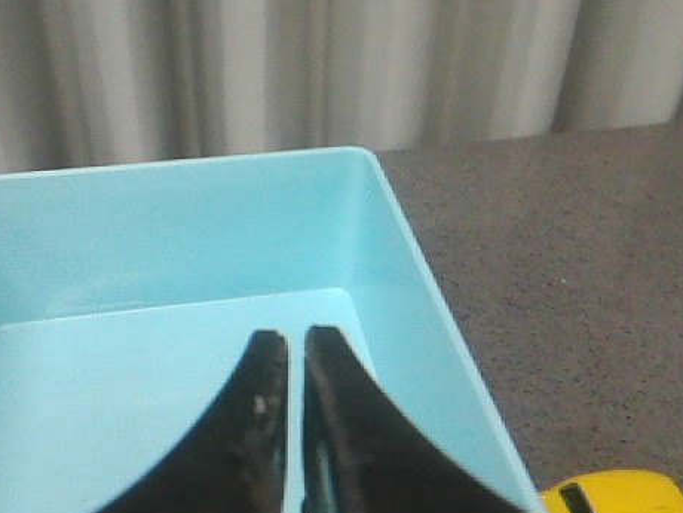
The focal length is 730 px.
Which one is more in the foreground, the surface at (481, 415) or the surface at (348, 382)?
(1) the surface at (481, 415)
(2) the surface at (348, 382)
(2) the surface at (348, 382)
Let me know the depth of the surface at (143, 76).
(1) 559.2 centimetres
(2) 118.3 centimetres
(3) 257.2 centimetres
(4) 54.4 centimetres
(4) 54.4 centimetres
Give the depth of the surface at (333, 55) relative to the camera.
(1) 109.0 centimetres
(2) 58.3 centimetres
(2) 58.3 centimetres
How much distance separates the camera from the surface at (135, 95)?
(1) 106.1 centimetres
(2) 54.8 centimetres
(2) 54.8 centimetres
what depth is the surface at (609, 34) at
(1) 31.4 centimetres
(2) 60.7 centimetres
(2) 60.7 centimetres
Tell me how far into the scene the surface at (394, 167) sits, measured from the camera.
(1) 31.1 centimetres
(2) 62.2 centimetres
(3) 124.5 centimetres
(2) 62.2 centimetres
